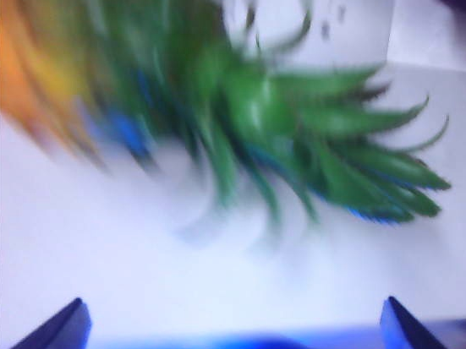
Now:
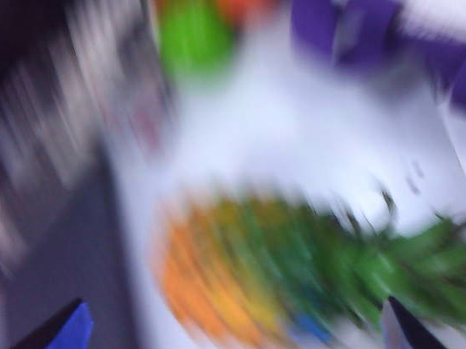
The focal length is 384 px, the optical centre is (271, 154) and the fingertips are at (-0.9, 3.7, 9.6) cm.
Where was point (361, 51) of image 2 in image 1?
out of view
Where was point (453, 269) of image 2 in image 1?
[344, 133]
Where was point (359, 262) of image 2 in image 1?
[231, 75]
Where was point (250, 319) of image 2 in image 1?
[27, 76]
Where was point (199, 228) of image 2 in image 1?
out of view
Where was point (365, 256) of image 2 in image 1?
[243, 73]
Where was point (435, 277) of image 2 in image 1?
[317, 134]
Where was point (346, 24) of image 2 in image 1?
out of view
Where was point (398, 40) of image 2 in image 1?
out of view
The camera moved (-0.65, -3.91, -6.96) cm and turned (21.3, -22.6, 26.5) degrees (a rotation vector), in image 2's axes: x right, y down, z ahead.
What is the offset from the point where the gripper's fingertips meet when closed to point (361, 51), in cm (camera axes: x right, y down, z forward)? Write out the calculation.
Match in image 1: out of view, so can't triangulate
Estimated depth ≈ 26.1 cm
Right of the camera = (x - centre x) · depth / focal length = (361 - 271) · 26.1 / 384 = 6.1 cm
Down from the camera = (y - centre y) · depth / focal length = (51 - 154) · 26.1 / 384 = -7.0 cm
Offset = (right, down, depth) - fingertips = (6.1, -7.0, 26.1) - (-0.9, 3.7, 9.6) = (7.0, -10.7, 16.5) cm
Between the fingers? no
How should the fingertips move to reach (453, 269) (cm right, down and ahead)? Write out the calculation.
Match in image 1: (344, 133)
Lens distortion: small
With the camera's turn undone = (344, 133) rotated by (-21.3, 22.6, -26.5) degrees = (540, 207)
Shift in x = 540 - 453 = 87 px
Pixels from centre = 540 - 271 = 269 px
Depth = (focal length · move right - pixels from centre · move ahead) / shift = (384 · (-0.65) - 269 · (-6.96)) / 87 = (-249.6 - (-1872.24)) / 87 = 1622.64 / 87 = 18.7 cm
Right of the camera = (x - centre x) · depth / focal length = (453 - 271) · 18.7 / 384 = 8.9 cm
Down from the camera = (y - centre y) · depth / focal length = (269 - 154) · 18.7 / 384 = 5.6 cm
Offset = (right, down, depth) - fingertips = (8.9, 5.6, 18.7) - (-0.9, 3.7, 9.6) = (9.8, 1.9, 9.1) cm
Between the fingers? no
